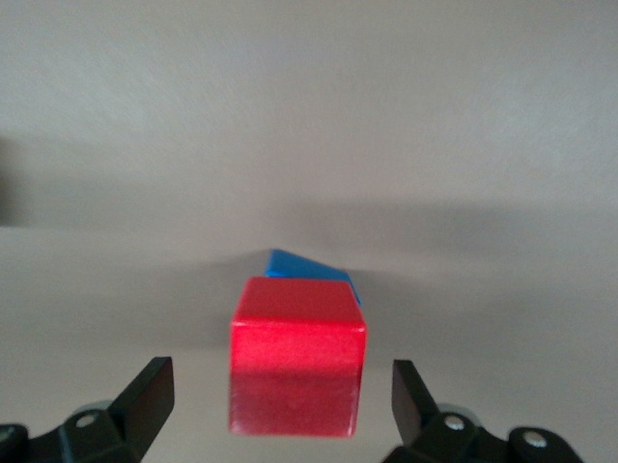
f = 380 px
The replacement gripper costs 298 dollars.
Input: How far does the red block at (298,358) lie from the point of view of this shot? Spell it out.
Output: Fourteen centimetres.
Input: What is the distance between the camera and the surface at (214,160)? Spell it out.
Output: Twenty-one centimetres.
Input: camera to the surface at (209,24) distance pls
Spell it out.
Output: Twenty centimetres.
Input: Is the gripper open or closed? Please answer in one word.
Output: Open
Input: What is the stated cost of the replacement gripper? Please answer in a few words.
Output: 298 dollars
Input: i need the depth for the blue block at (304,263)
Spell it out.
Output: Twenty-two centimetres.
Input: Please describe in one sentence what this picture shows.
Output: A red block rests on top of or in front of a blue block on a plain pale surface, with two dark gripper fingers visible at the lower edge.
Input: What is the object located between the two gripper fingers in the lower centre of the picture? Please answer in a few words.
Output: A red block
